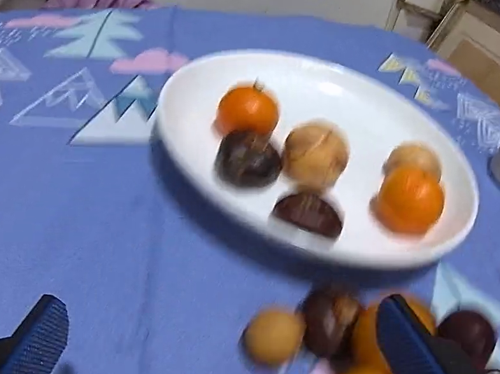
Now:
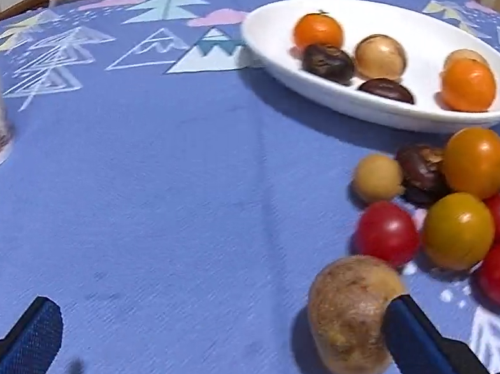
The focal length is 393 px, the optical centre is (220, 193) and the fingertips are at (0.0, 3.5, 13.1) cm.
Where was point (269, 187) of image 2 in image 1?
[154, 325]
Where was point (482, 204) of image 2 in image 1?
out of view
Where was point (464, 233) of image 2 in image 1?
out of view
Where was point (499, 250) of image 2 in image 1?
out of view
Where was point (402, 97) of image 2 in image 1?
[326, 226]
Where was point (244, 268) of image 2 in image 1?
out of view
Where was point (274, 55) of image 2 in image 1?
[189, 143]
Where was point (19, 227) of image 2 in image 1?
out of view
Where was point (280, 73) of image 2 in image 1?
[189, 175]
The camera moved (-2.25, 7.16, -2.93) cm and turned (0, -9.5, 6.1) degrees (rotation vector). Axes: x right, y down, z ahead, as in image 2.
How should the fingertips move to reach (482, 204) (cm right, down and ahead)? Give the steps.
Match in image 1: out of view, so can't triangulate
Depth by eye ≈ 15.6 cm
Right of the camera ≈ 12.4 cm
Down from the camera ≈ 0.5 cm
Offset = (right, down, depth) - fingertips = (12.4, 0.5, 15.6) - (0.0, 3.5, 13.1) = (12.4, -3.0, 2.5) cm
Between the fingers? no
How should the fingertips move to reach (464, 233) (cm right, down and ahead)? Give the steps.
Match in image 1: out of view, so can't triangulate
Depth by eye ≈ 14.9 cm
Right of the camera ≈ 10.8 cm
Down from the camera ≈ 1.8 cm
Offset = (right, down, depth) - fingertips = (10.8, 1.8, 14.9) - (0.0, 3.5, 13.1) = (10.8, -1.7, 1.8) cm
Between the fingers? no
